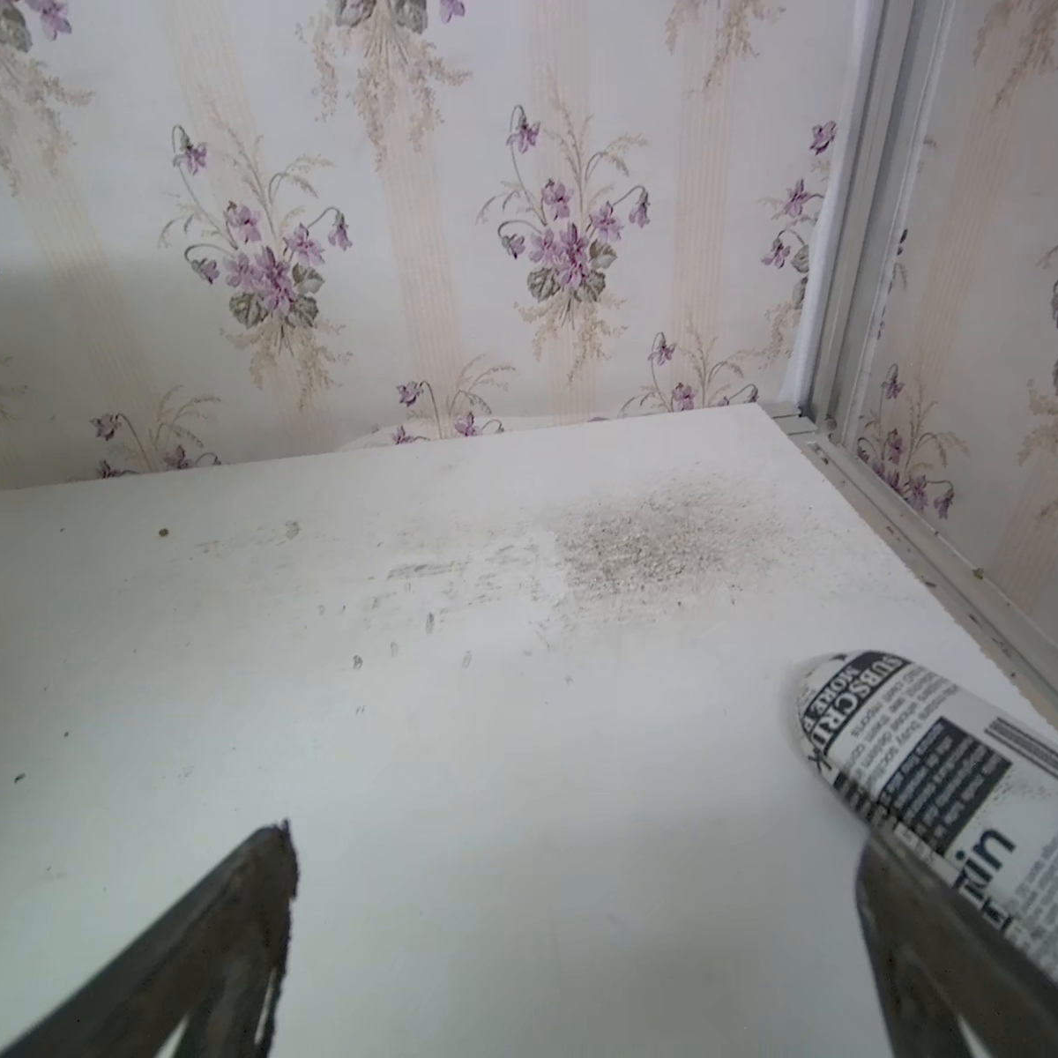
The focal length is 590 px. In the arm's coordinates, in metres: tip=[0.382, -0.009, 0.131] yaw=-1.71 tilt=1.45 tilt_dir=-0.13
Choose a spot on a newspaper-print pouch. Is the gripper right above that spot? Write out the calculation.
Newspaper-print pouch: pixel (997, 805)
Where the gripper would land: below the image
Offset right in the image ≈ 0.132 m
Offset up in the image ≈ 0.062 m
Image right, in the arm's axes = (cos(yaw), sin(yaw)) = (cos(-1.71), sin(-1.71)) = (-0.139, -0.990)
Image up, in the arm's axes = (-sin(yaw), cos(yaw)) = (0.990, -0.139)
Move = offset right * image right + offset up * image up = 0.132 * (-0.139, -0.990) + 0.062 * (0.990, -0.139) = (0.043, -0.139) m
Target = tip + move = (0.382, -0.009) + (0.043, -0.139) = (0.425, -0.148) m
Distance to move = sqrt(0.043^2 + (-0.139)^2) = 0.145 m
Lined up (within 0.02 m)? 0.145 >= 0.02, so no
